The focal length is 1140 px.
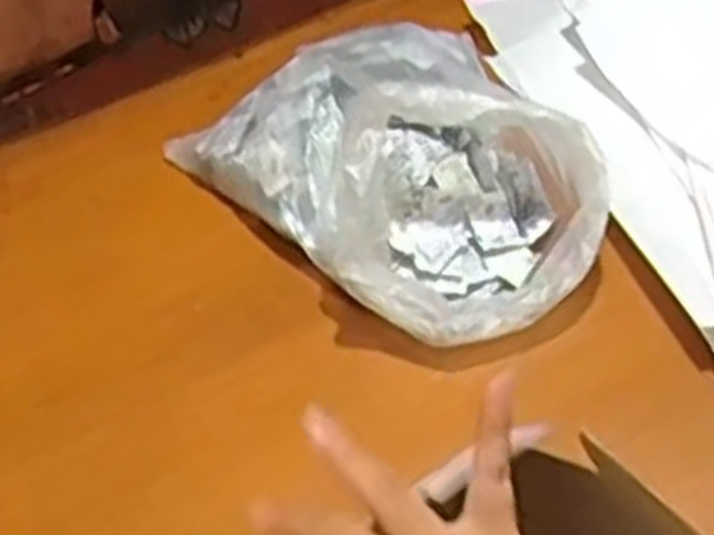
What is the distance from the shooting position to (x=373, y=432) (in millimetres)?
632

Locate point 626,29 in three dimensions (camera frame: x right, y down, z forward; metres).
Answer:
(0.180, -0.159, 0.761)

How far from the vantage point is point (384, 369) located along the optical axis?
2.148 ft

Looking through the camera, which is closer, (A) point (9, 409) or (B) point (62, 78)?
(A) point (9, 409)

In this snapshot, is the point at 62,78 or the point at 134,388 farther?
the point at 62,78

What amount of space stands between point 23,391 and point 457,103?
1.004ft

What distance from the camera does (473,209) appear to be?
0.69 metres

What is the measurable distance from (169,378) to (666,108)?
0.36 meters

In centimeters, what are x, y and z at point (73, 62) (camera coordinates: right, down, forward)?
(-23.4, -16.9, 94.9)

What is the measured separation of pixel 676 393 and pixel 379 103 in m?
0.23

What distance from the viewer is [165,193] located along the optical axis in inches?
30.12

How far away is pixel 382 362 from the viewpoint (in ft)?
2.16

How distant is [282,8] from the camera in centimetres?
91.2

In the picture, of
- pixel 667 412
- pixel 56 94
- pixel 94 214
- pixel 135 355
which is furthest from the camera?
pixel 56 94

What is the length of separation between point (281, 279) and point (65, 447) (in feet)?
0.53

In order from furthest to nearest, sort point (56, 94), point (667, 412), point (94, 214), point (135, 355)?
point (56, 94)
point (94, 214)
point (135, 355)
point (667, 412)

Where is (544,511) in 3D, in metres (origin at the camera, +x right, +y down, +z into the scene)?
(0.079, 0.102, 0.474)

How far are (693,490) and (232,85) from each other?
0.43m

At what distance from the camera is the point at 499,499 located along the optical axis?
1.294 feet

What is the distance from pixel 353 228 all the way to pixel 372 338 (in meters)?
0.07

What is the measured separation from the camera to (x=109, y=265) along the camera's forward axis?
734 millimetres

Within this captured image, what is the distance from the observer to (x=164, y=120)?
816 millimetres

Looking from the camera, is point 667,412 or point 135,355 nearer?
point 667,412
